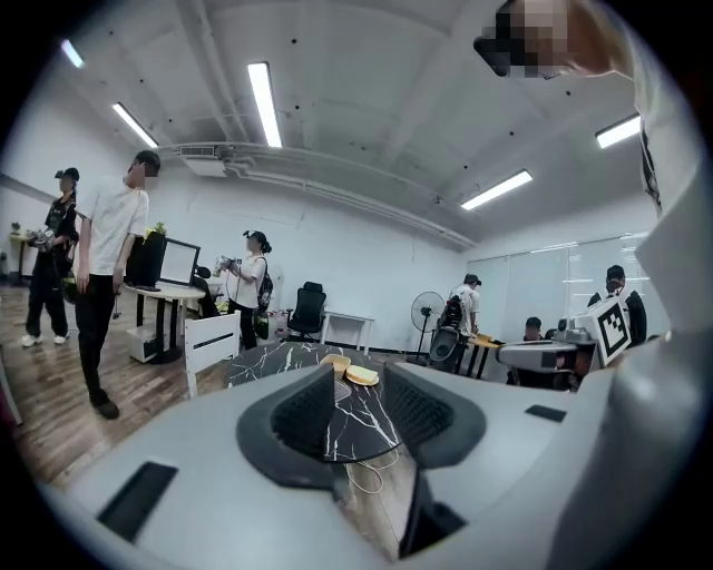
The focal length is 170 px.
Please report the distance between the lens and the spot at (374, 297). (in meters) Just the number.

3.31

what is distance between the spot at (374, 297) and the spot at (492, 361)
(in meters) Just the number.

2.54

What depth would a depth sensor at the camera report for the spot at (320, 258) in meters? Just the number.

3.09

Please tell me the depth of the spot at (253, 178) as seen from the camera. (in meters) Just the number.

2.47

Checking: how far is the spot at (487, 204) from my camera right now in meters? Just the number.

3.08

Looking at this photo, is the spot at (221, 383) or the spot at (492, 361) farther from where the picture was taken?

spot at (492, 361)

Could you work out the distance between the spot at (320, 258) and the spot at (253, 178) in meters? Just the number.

1.97

